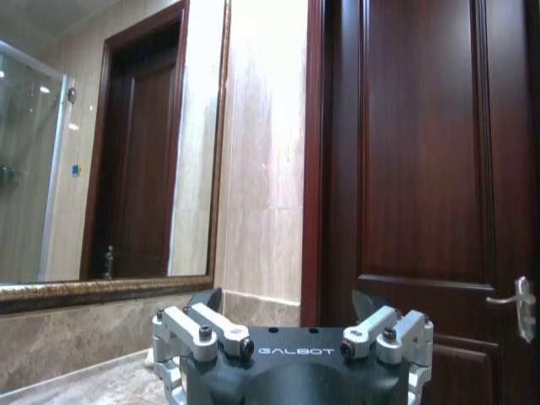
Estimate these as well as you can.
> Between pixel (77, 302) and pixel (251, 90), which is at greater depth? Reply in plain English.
That would be pixel (251, 90).
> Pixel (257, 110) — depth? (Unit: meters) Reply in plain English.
Its depth is about 1.26 m.
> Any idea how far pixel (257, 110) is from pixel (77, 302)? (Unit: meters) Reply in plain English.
Roughly 0.87 m.
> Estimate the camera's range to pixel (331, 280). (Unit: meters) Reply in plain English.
The depth is 1.11 m.
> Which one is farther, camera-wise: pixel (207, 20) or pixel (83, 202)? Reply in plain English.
Pixel (83, 202), by depth.
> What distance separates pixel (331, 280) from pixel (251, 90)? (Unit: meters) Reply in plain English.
Looks like 0.74 m.
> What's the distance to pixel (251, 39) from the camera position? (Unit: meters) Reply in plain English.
Roughly 1.32 m from the viewpoint.
